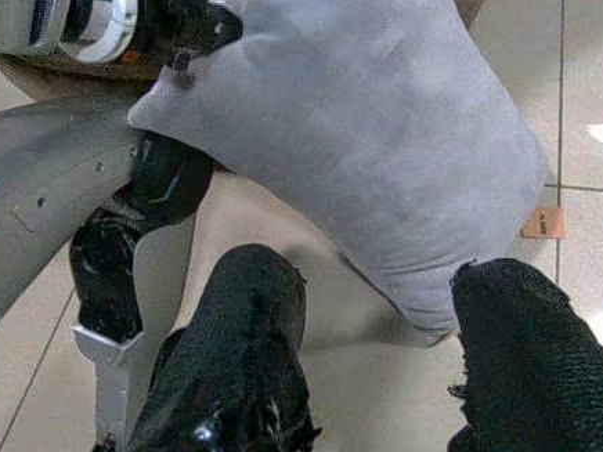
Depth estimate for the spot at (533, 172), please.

Around 59.1 cm.

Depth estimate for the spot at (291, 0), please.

Around 37.2 cm.

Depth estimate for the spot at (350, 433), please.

Around 59.5 cm.

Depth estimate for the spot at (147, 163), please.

Around 43.6 cm.

